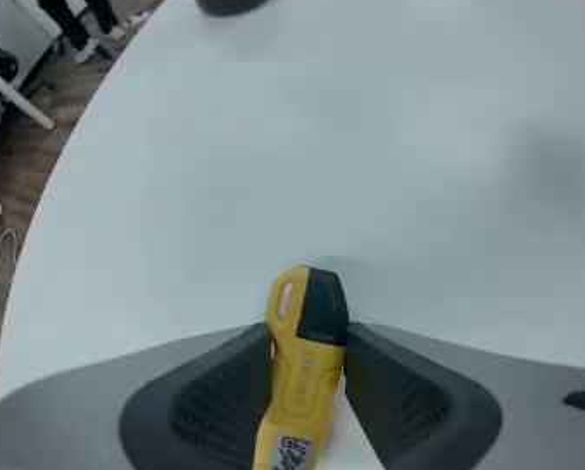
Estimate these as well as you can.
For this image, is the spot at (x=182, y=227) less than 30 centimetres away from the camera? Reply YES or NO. YES.
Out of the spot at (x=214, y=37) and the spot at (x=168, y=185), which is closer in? The spot at (x=168, y=185).
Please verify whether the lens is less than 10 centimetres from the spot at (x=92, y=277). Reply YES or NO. NO.
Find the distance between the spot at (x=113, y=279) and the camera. 13.8 centimetres.
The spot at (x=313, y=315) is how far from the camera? 11.0 centimetres.
